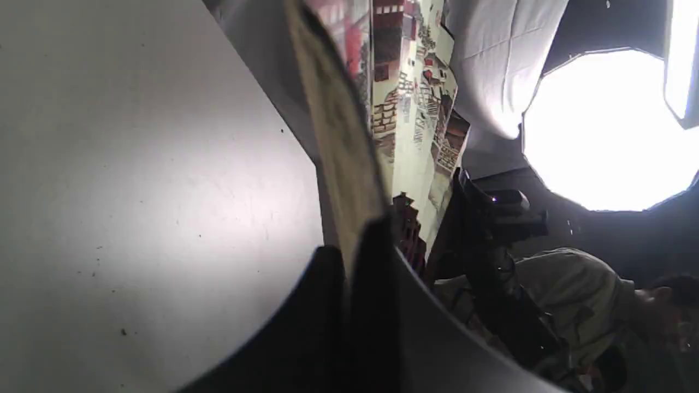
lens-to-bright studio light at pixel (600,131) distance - 238.2 centimetres
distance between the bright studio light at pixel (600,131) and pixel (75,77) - 252.4 centimetres
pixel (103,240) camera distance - 26.9 centimetres
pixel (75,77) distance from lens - 27.3 centimetres
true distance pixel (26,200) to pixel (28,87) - 5.6 centimetres
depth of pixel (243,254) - 45.7 centimetres
